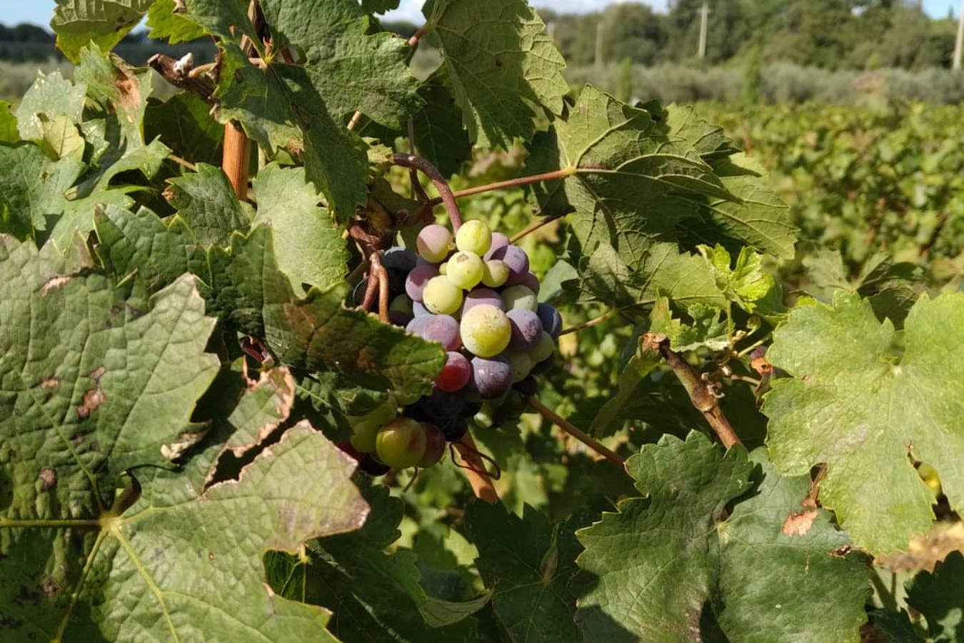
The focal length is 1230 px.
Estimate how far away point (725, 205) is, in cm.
48.5
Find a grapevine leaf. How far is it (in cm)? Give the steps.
Position in the image: (315, 322)
Edges: (209, 262), (429, 384)
Apparent span = √((429 - 209)² + (384 - 262)²) = 252 px
True span ≈ 6.9 cm
Depth = focal length · true span / apparent span = 1230 · 6.9 / 252 = 33.7 cm
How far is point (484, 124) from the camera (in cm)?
46.9
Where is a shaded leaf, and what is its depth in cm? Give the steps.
Position in the image: (300, 228)
Edges: (267, 165), (329, 286)
Apparent span = √((329 - 267)² + (286 - 165)²) = 136 px
True span ≈ 4.4 cm
Depth = focal length · true span / apparent span = 1230 · 4.4 / 136 = 39.8 cm
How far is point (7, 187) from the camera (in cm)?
42.0
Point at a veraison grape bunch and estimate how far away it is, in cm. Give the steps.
Position in the image: (473, 334)
Edges: (410, 466), (499, 232)
Apparent span = √((499 - 410)² + (466 - 232)²) = 250 px
True span ≈ 8.0 cm
Depth = focal length · true span / apparent span = 1230 · 8.0 / 250 = 39.4 cm
